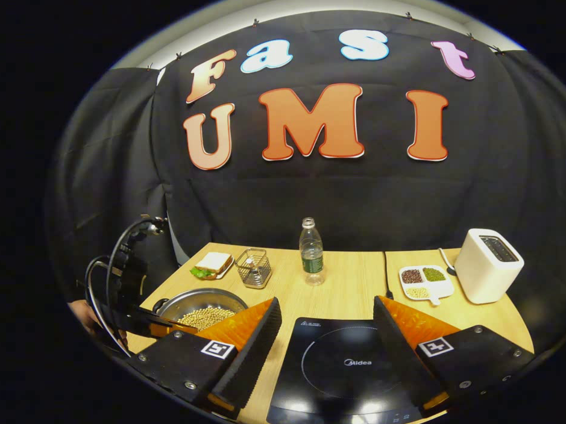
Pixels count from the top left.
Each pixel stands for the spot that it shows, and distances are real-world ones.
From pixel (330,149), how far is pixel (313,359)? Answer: ~25.0 inches
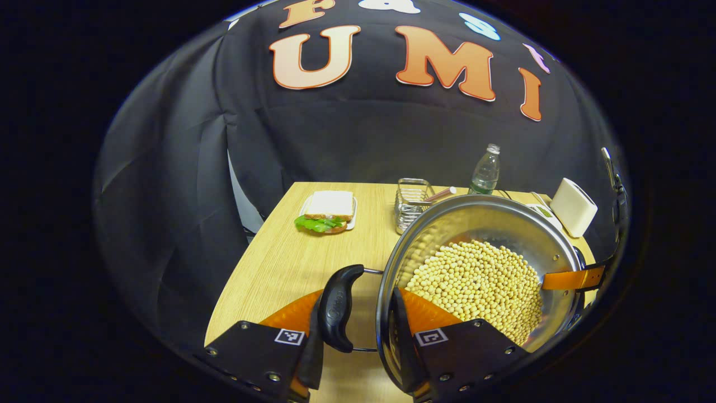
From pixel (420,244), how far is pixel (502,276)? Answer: ~5.3 inches
